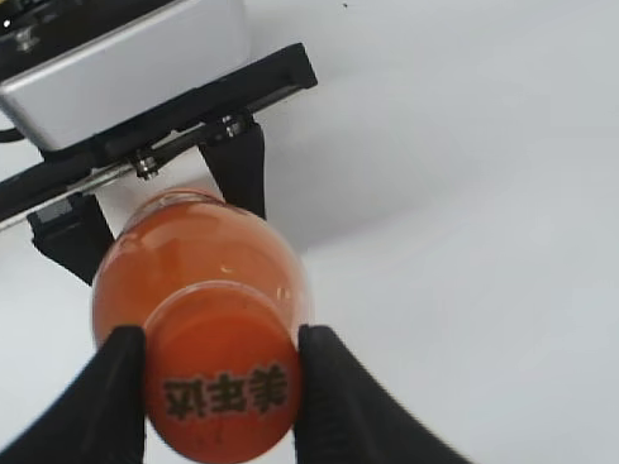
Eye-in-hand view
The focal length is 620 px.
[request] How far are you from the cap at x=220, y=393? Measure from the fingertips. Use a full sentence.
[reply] Distance from the claw tips to the cap at x=220, y=393 is estimated at 0.4 inches.
